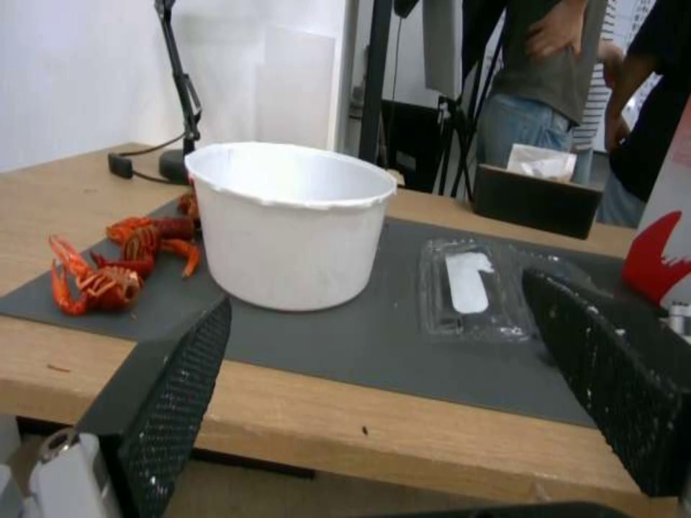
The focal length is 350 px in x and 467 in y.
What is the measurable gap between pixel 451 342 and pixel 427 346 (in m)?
0.027

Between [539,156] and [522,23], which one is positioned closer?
[539,156]

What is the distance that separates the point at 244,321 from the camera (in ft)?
1.040

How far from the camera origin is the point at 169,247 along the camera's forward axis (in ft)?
1.315

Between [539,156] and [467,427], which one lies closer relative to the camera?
[467,427]

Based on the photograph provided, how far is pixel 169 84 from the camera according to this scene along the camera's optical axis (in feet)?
2.665

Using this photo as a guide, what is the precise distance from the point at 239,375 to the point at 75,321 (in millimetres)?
144

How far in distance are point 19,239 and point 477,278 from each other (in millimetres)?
512

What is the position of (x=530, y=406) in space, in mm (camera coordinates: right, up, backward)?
(149, -86, -277)

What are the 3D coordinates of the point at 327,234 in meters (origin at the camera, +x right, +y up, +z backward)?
(-0.013, 0.019, -0.306)

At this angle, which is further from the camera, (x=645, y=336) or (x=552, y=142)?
(x=552, y=142)

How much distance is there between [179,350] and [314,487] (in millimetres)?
1116

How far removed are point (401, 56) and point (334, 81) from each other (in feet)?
7.173

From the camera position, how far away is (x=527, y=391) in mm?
291

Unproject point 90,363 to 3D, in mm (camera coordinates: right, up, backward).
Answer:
(-184, -55, -254)

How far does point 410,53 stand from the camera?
2.683m

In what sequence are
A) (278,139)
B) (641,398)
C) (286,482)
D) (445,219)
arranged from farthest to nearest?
(286,482), (278,139), (445,219), (641,398)

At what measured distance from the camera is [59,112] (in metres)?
0.843

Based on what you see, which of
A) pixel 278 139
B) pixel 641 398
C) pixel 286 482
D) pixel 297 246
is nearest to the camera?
pixel 641 398

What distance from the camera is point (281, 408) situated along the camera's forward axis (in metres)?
0.243

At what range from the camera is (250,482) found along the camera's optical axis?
3.501ft

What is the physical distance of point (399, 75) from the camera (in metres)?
2.744

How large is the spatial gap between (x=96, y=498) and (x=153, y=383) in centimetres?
2.0
